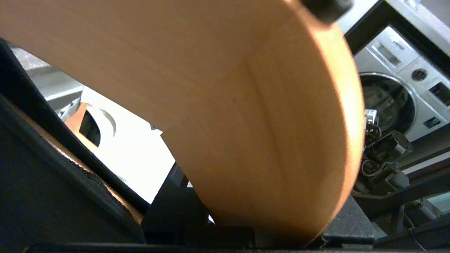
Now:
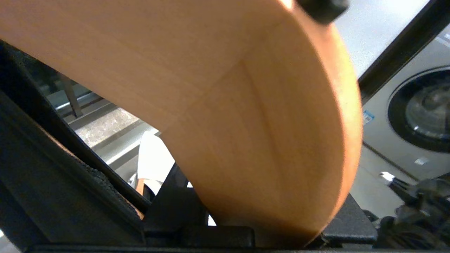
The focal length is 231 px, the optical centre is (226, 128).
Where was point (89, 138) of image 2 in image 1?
[28, 60]
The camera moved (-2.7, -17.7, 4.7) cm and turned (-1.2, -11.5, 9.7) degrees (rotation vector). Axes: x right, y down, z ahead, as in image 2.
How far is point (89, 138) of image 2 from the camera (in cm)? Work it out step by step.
Match in image 1: (28, 60)
Lens distortion: small
Corrected for the turn = (28, 60) rotated by (1.2, 11.5, -9.7) degrees = (89, 91)
Shift in y = 91 - 138 = -47 px
Pixels from centre = 91 - 128 = -37 px
Depth = (focal length × move down - pixels from centre × move ahead) / shift = (231 × (-17.7) - (-37) × 4.7) / (-47) = (-4088.7 - (-173.9)) / (-47) = -3914.8 / (-47) = 83.3 cm
